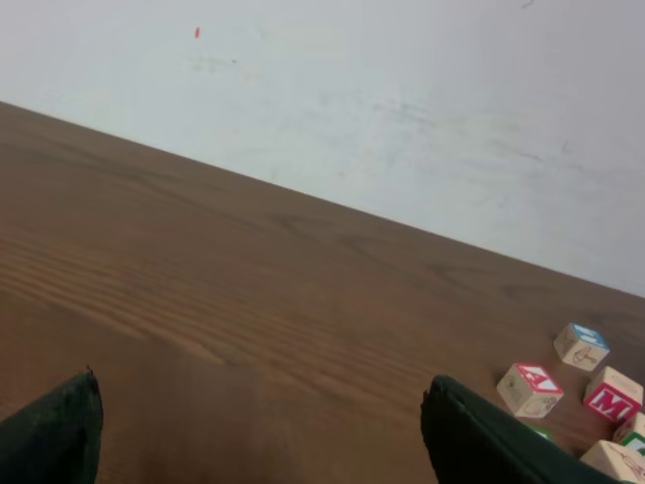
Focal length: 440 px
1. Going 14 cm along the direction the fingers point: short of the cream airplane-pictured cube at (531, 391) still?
yep
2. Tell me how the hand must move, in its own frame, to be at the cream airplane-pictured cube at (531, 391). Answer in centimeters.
It's 20.7 cm to the right, 17.7 cm down and 17.8 cm forward.
